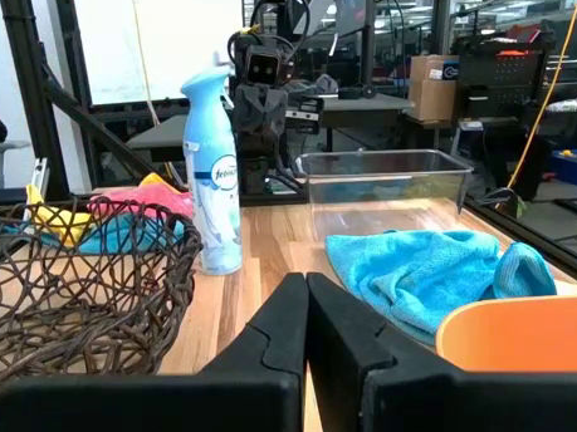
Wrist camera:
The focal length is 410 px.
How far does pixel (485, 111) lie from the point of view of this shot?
243 centimeters
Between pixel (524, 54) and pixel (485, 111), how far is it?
34 centimeters
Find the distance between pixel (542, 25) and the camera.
215 centimeters
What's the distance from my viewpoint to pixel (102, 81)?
283 centimeters
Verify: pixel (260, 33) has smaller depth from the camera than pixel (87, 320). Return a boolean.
false
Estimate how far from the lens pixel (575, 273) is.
50 centimeters
